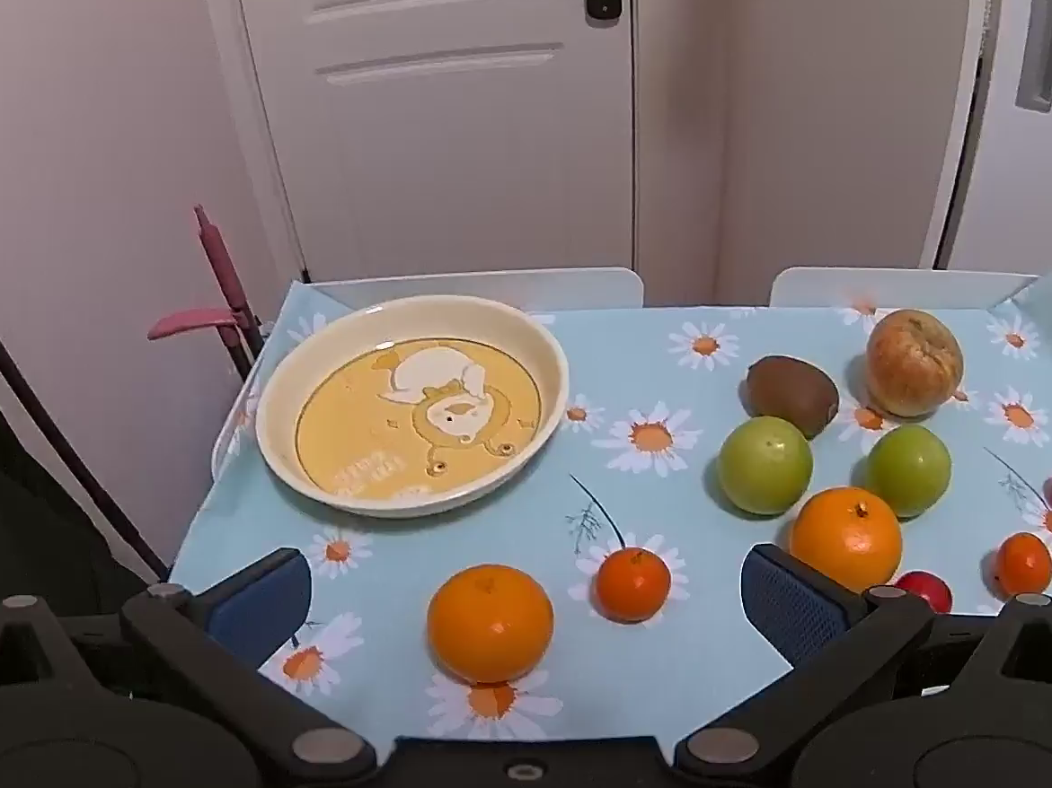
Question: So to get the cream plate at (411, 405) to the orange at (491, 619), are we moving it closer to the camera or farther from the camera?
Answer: closer

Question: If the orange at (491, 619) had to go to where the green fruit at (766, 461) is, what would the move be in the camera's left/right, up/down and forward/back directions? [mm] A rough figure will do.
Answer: right: 142 mm, then up: 65 mm, then forward: 53 mm

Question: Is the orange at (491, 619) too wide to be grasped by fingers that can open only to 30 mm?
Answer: yes

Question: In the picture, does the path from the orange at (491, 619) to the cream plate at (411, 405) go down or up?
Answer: up

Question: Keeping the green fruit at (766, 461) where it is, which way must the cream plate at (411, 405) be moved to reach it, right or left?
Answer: right

